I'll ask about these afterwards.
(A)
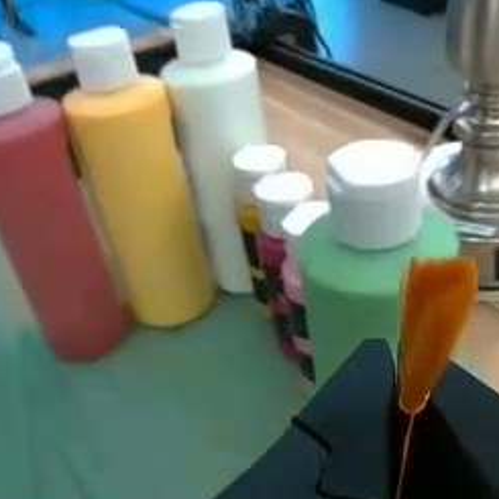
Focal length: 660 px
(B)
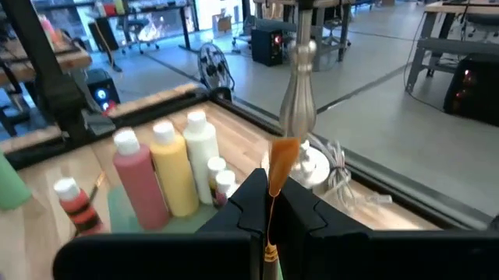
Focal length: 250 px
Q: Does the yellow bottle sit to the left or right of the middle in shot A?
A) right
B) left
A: B) left
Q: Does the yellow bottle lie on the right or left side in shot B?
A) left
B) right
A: A) left
